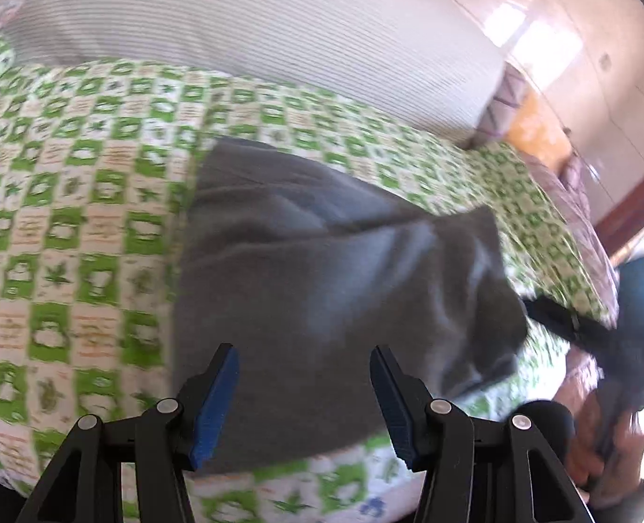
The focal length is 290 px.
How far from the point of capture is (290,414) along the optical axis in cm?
13.7

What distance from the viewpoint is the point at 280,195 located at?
0.184m

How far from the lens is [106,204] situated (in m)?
0.194

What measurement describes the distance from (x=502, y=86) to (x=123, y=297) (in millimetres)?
945

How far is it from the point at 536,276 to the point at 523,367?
9.78 inches

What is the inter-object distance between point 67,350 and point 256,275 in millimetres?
145

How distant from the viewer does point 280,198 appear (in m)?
0.182

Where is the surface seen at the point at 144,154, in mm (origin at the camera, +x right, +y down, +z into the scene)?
(-178, -112, 240)

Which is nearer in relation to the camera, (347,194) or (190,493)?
(190,493)

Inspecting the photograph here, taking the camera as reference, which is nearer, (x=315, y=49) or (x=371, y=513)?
(x=371, y=513)

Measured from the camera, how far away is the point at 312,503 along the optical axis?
140mm

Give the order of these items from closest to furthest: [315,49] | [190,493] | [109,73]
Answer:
[190,493]
[109,73]
[315,49]

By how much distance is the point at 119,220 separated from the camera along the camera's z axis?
0.197 m

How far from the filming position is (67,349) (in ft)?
0.429

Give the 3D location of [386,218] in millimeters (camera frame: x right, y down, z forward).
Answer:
(50, -33, 217)

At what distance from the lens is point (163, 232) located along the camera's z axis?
0.717 feet

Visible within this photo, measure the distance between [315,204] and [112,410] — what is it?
7.67 inches

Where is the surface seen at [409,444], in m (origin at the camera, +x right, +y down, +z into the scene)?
(0.024, 0.048, 0.064)

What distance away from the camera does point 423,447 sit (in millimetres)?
60

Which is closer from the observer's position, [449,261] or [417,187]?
[449,261]

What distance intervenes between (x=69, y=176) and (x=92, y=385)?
7.49 inches

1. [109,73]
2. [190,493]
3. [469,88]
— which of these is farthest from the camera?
[469,88]

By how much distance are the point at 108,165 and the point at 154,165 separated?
4.9 centimetres
